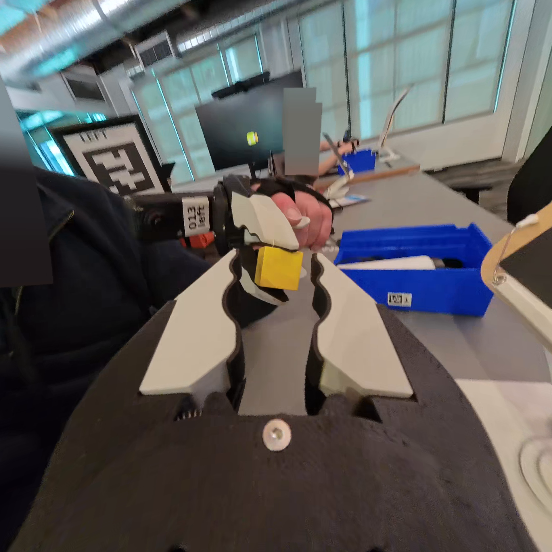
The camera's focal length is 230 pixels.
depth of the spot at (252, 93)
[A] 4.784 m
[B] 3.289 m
B

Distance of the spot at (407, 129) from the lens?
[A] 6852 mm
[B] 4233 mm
B

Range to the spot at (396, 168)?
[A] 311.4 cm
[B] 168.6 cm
B

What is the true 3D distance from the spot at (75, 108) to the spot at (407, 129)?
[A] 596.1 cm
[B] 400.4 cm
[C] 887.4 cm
A

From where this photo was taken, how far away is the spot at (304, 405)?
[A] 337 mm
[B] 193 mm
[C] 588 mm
A

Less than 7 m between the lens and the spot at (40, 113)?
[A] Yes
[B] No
A

